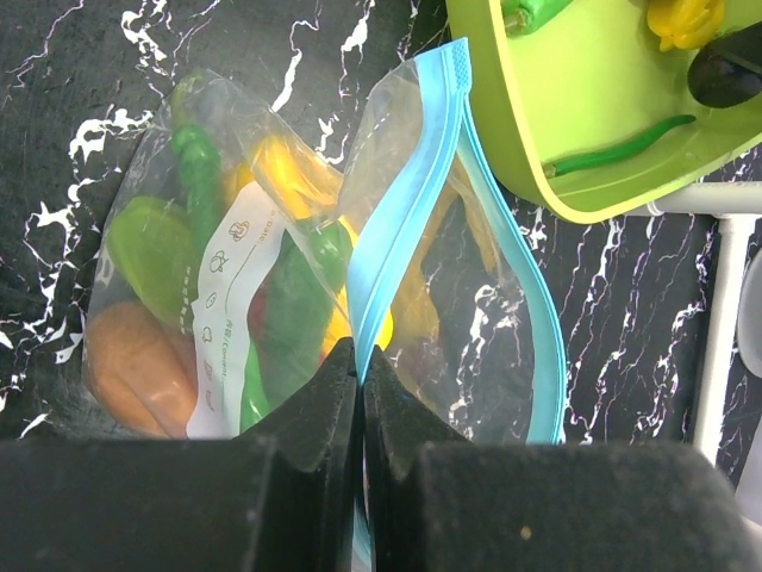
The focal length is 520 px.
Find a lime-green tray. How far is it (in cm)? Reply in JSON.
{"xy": [578, 84], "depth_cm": 46.4}
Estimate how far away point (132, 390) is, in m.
0.282
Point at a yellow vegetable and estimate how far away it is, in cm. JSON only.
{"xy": [686, 26], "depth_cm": 45.6}
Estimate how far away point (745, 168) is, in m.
0.603
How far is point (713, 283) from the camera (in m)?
0.605
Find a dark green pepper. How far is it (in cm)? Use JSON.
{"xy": [300, 300], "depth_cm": 18.6}
